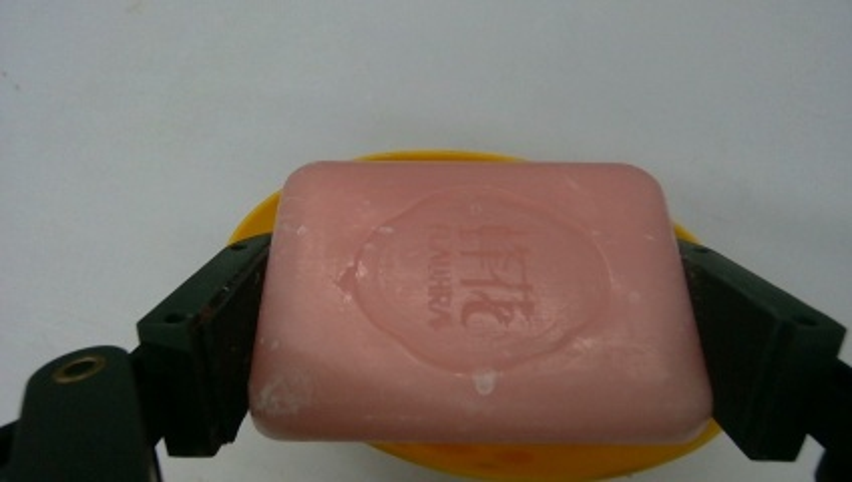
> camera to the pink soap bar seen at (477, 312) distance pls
7.1 centimeters
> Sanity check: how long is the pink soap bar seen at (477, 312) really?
7.3 centimeters
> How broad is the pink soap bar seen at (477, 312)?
4.8 centimeters
